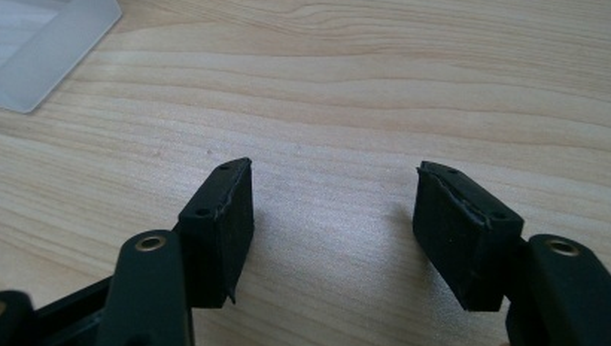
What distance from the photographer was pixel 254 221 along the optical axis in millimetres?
109

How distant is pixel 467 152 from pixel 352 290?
0.069 metres

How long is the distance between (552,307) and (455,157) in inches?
3.08

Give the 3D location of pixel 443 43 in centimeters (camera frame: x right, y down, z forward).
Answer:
(6.6, -6.1, 15.3)

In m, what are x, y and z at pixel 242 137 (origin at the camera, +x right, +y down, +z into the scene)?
(-0.024, -0.013, 0.125)

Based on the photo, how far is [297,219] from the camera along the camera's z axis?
0.358 feet

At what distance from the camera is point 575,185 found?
0.116m

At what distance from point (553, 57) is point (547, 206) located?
0.082m

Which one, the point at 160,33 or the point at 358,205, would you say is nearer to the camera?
the point at 358,205

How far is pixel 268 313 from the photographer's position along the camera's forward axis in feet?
0.310

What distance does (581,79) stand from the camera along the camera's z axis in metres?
0.143

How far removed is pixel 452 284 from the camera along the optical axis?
0.248 feet

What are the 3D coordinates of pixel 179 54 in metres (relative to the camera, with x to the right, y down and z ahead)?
(-0.058, -0.054, 0.148)

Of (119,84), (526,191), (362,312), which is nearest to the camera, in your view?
(362,312)

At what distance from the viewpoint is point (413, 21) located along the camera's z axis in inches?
6.36

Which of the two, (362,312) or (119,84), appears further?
(119,84)

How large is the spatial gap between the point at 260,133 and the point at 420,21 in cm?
10.3

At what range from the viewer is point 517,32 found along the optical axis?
0.520 ft

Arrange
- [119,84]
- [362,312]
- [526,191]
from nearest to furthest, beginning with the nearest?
1. [362,312]
2. [526,191]
3. [119,84]

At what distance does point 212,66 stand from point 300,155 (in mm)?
61

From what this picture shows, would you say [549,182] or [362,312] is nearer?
[362,312]

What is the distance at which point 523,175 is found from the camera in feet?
0.389

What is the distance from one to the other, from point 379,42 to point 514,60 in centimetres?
6.3
